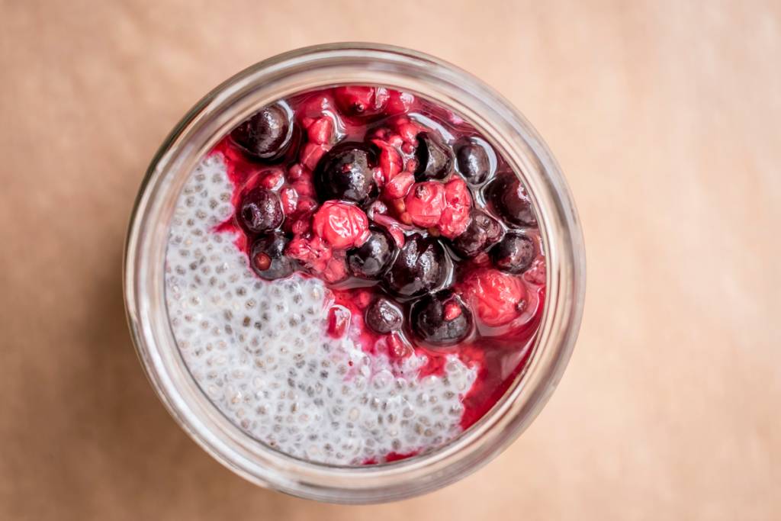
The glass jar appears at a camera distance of 0.199 m.
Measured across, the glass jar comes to 0.086 m.
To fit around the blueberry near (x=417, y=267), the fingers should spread 0.013 m.
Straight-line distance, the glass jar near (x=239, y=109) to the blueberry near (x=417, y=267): 0.044 m.
